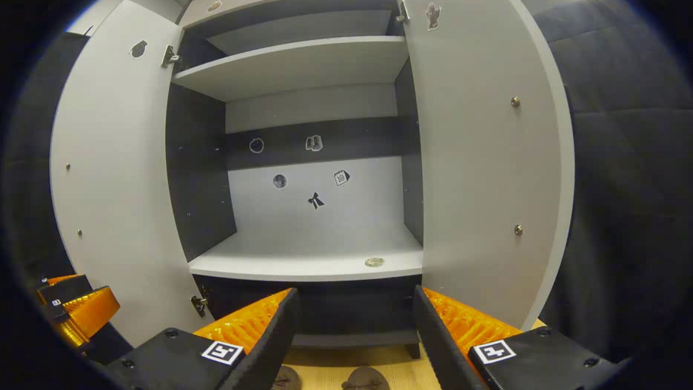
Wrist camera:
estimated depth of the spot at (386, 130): 25 inches
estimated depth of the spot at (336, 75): 20 inches
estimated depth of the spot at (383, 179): 26 inches
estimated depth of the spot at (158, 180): 13 inches
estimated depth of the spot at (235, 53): 20 inches
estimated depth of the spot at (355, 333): 17 inches
